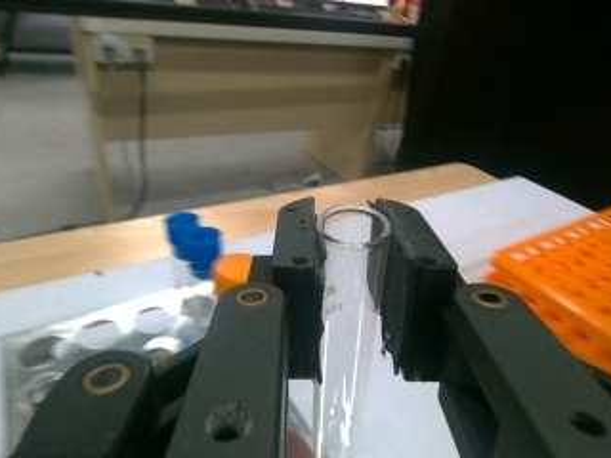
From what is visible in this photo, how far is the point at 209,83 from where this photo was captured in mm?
1487

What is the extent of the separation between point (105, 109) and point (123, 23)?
0.278m

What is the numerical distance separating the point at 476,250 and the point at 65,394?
438 mm

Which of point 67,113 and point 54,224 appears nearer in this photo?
point 54,224

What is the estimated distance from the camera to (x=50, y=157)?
2008mm

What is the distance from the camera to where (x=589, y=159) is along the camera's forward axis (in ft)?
3.651

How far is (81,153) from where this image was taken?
6.856 feet

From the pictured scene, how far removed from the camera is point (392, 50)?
1.761 m

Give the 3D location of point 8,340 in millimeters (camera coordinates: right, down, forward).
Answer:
(-133, 50, 183)

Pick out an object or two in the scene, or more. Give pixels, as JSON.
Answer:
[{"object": "upright glass tube", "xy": [342, 315]}]

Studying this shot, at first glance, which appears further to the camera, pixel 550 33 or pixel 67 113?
pixel 67 113

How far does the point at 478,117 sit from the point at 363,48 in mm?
581

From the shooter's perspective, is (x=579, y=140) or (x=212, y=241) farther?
(x=579, y=140)

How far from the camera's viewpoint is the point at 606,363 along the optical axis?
291 millimetres

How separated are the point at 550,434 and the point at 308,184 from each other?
204.7cm

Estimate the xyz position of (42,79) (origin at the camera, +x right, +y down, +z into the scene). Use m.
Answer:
(-2.021, -1.155, 3.154)

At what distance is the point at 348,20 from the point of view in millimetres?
1465

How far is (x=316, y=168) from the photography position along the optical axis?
7.413 ft
